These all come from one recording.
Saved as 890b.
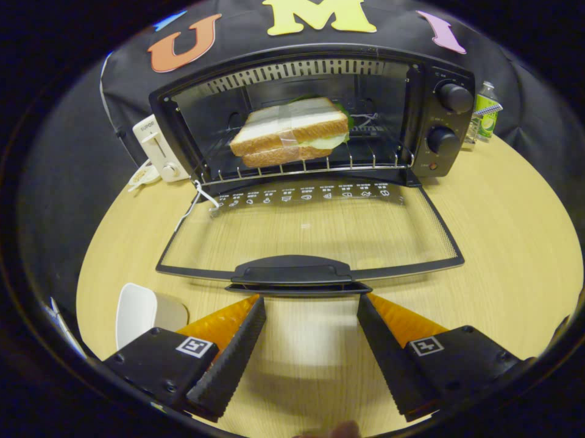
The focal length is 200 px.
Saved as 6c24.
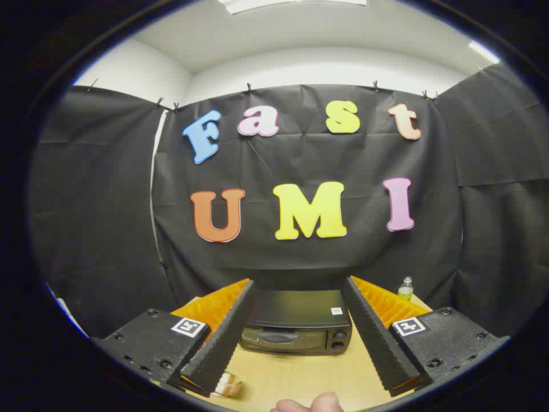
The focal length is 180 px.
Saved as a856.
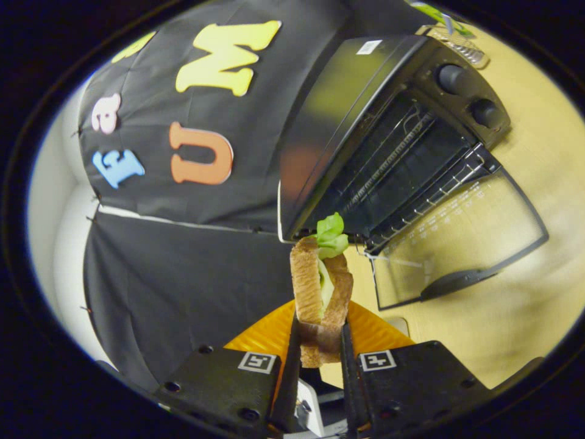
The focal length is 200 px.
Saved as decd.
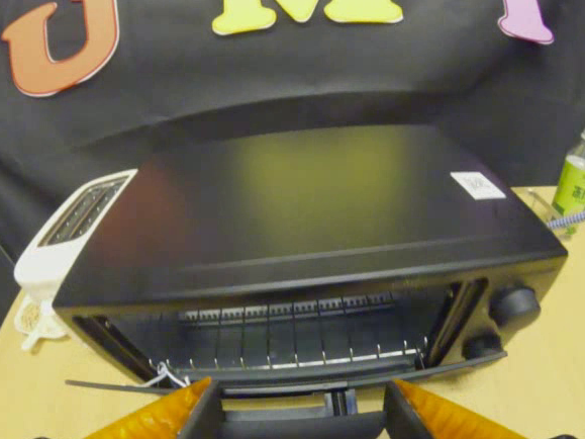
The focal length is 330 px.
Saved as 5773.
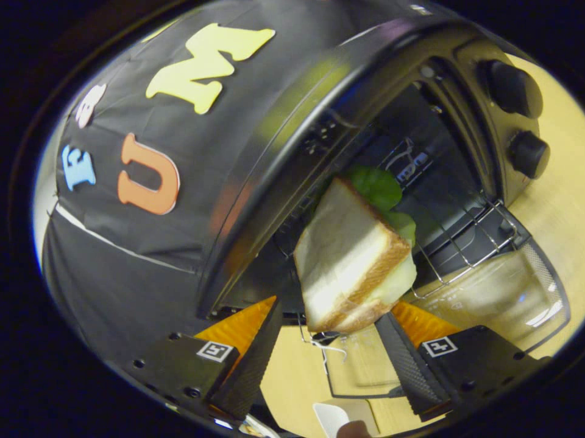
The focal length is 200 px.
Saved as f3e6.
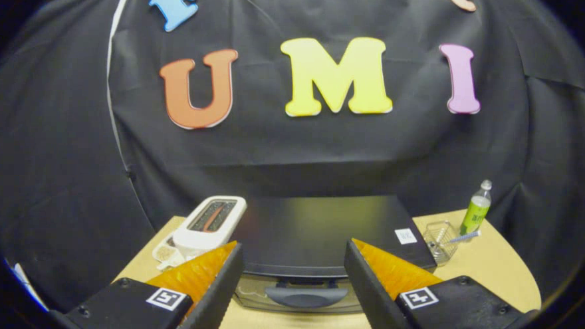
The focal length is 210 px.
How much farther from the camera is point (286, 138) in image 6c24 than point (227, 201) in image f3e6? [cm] 41.5 centimeters
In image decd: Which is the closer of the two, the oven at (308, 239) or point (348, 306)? the oven at (308, 239)
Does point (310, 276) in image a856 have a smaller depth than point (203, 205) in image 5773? yes
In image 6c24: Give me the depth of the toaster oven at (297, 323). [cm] 39.0 centimeters
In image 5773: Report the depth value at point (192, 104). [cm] 41.4 centimeters
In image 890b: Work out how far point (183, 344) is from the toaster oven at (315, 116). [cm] 21.5 centimeters
